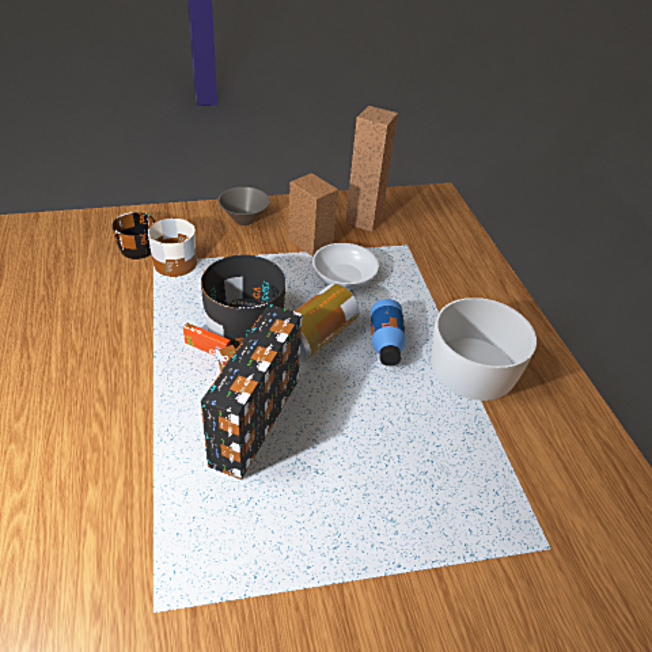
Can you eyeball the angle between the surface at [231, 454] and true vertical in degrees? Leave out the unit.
0
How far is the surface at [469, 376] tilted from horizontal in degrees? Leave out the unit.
85
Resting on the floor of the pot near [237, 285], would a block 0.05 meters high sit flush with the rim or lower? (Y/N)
Y
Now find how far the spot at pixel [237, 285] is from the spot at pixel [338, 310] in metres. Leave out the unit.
0.18
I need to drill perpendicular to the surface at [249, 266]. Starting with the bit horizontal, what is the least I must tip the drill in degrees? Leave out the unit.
1
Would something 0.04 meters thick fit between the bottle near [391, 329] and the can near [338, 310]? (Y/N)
N
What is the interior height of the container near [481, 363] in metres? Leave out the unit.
0.07
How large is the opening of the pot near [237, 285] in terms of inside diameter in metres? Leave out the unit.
0.12
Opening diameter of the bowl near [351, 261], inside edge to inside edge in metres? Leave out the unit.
0.10
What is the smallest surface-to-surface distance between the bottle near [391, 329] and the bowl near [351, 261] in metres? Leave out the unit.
0.06
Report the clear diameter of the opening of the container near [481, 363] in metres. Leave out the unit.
0.13
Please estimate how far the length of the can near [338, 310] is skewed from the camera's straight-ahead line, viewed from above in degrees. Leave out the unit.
35
